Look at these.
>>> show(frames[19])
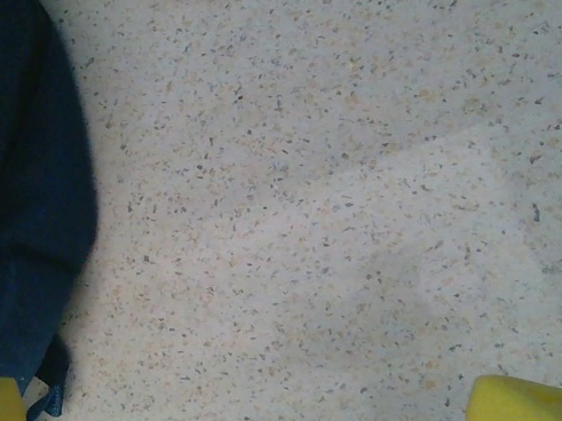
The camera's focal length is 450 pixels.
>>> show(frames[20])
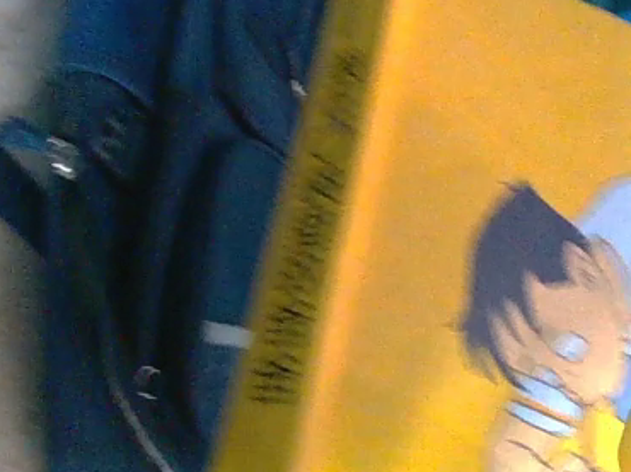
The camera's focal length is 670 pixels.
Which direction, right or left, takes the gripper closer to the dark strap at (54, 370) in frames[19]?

left

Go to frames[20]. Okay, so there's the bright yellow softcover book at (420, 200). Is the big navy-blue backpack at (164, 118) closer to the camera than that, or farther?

farther

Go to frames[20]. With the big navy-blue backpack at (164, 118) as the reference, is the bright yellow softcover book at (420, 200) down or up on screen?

down

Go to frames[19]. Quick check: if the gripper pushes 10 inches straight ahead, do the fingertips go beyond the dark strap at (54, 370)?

yep

